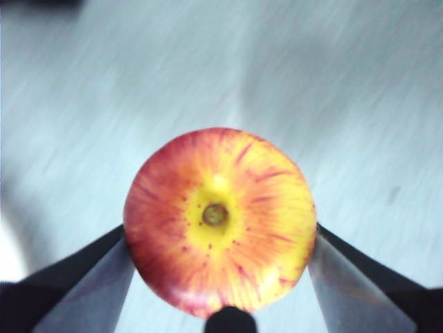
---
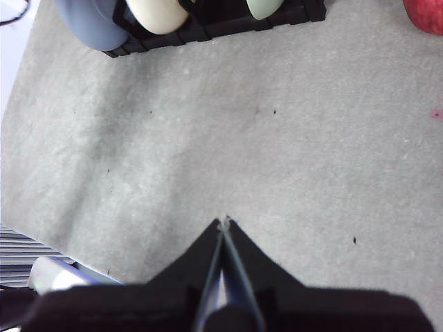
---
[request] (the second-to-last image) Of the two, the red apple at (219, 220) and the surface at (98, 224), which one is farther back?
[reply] the surface at (98, 224)
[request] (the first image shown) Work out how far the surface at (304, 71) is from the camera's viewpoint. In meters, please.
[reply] approximately 0.200 meters
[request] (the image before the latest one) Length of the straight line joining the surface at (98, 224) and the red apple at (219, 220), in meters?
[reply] approximately 0.185 meters
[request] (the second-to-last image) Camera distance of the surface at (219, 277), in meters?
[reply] approximately 0.095 meters
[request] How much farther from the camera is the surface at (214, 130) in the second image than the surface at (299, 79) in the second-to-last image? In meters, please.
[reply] 0.212 meters
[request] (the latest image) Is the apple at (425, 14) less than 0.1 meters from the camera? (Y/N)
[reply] N
